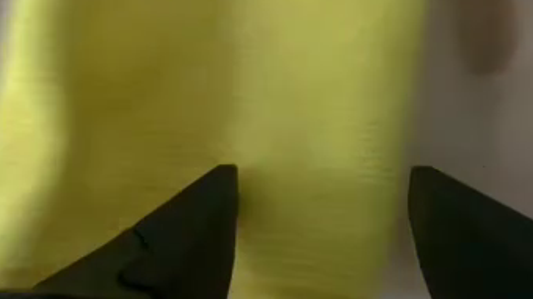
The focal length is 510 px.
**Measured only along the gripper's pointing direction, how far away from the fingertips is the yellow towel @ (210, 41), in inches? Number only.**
0.9

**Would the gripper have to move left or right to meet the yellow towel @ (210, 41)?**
left

